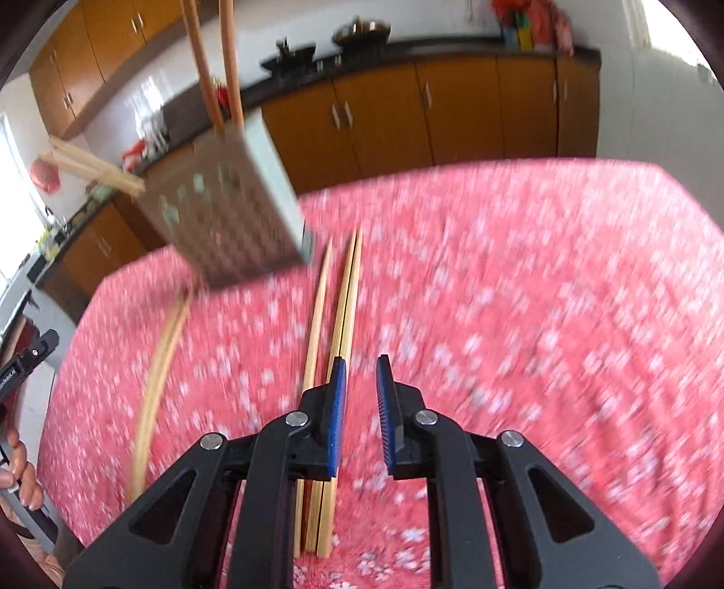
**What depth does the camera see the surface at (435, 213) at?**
Around 27.8 cm

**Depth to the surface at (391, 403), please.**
Around 8.7 cm

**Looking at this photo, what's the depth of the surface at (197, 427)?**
Around 17.9 cm

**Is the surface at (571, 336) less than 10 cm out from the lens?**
Nope

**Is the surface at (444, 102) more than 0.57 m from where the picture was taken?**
Yep

